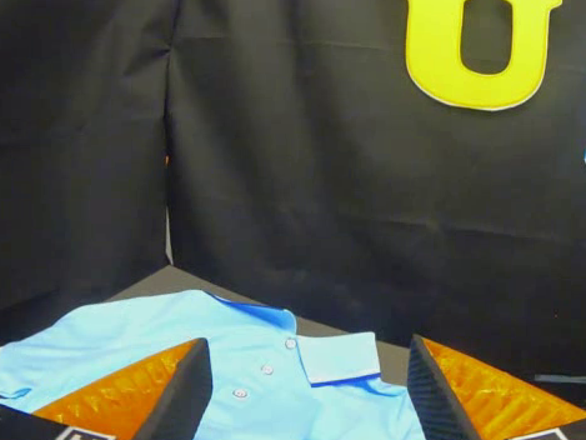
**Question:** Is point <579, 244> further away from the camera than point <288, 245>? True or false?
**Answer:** false

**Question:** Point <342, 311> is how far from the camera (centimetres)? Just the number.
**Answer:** 92.7

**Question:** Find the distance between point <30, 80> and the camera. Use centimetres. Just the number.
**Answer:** 58.6

